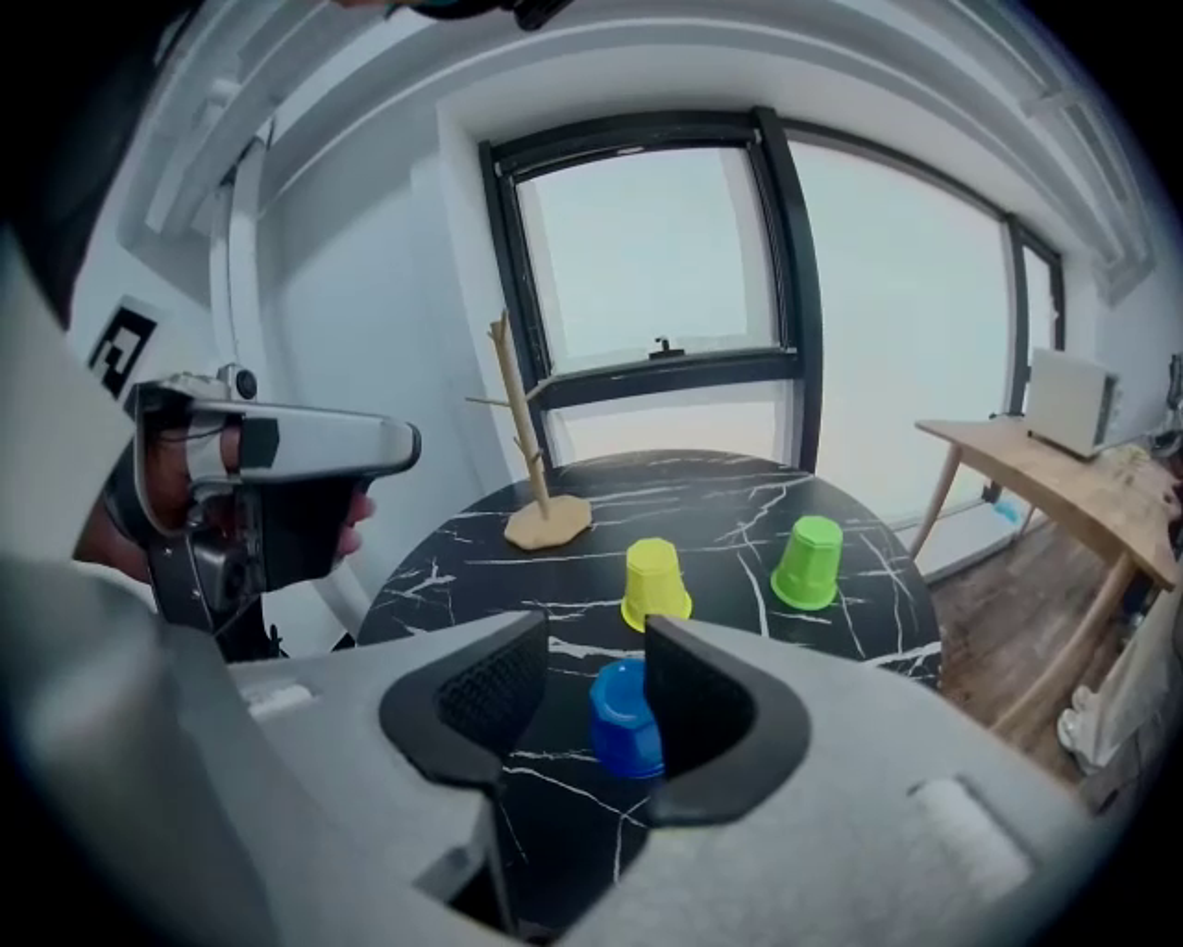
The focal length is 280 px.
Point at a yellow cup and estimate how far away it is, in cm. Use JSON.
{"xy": [653, 585], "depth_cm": 24.0}
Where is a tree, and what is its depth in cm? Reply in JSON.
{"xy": [533, 463], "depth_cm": 44.5}
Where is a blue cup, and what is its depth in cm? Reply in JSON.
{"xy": [621, 718], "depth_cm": 12.5}
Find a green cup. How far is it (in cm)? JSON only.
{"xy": [804, 563], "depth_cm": 22.3}
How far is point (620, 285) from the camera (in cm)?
80.7
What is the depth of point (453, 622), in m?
0.305
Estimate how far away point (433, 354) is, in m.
0.595
